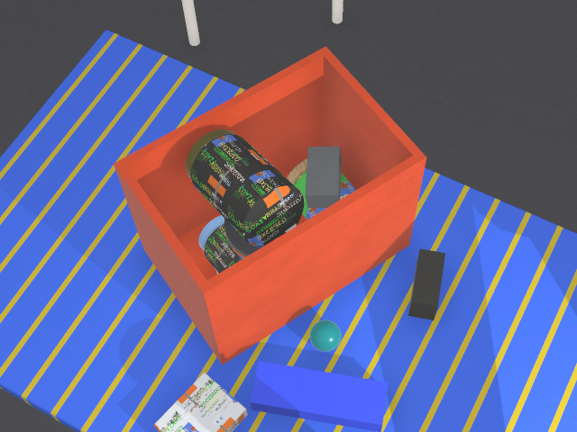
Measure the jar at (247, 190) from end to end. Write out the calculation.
Real span: about 15.5 cm
Endpoints: (197, 140), (288, 231)
Span in pixels = sqrt((288 - 197)^2 + (231 - 140)^2) = 129 px
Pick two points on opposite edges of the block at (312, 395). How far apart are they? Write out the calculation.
Real span: about 16.0 cm
Endpoints: (253, 385), (384, 407)
Span in pixels = sqrt((384 - 253)^2 + (407 - 385)^2) = 133 px
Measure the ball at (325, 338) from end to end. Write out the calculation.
Real span: about 3.8 cm
Endpoints: (325, 320), (325, 351)
Span in pixels = 351 - 320 = 31 px
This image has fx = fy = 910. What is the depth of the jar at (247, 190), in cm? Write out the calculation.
Distance from the camera = focal length * real span / span in pixels = 910 * 15.5 / 129 = 109.3 cm
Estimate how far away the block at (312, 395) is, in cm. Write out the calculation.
Distance from the camera = focal length * real span / span in pixels = 910 * 16.0 / 133 = 109.5 cm
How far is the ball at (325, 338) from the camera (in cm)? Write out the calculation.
Distance from the camera = focal length * real span / span in pixels = 910 * 3.8 / 31 = 111.5 cm
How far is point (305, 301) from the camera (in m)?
1.165
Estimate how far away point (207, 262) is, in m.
1.229
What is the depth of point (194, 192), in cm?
118.3
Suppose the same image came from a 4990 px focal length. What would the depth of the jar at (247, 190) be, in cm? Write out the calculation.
Distance from the camera = focal length * real span / span in pixels = 4990 * 15.5 / 129 = 599.6 cm
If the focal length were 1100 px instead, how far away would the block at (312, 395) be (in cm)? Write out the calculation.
Distance from the camera = focal length * real span / span in pixels = 1100 * 16.0 / 133 = 132.3 cm
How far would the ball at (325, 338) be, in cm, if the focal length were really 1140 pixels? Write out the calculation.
Distance from the camera = focal length * real span / span in pixels = 1140 * 3.8 / 31 = 139.7 cm
